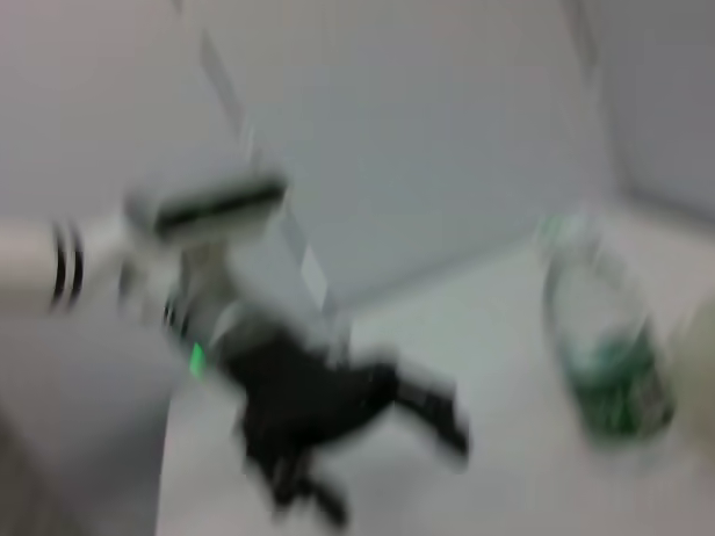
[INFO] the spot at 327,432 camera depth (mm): 394
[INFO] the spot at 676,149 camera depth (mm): 726
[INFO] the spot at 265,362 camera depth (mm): 427
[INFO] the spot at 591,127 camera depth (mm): 850
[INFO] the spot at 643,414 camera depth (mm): 420
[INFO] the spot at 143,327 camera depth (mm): 821
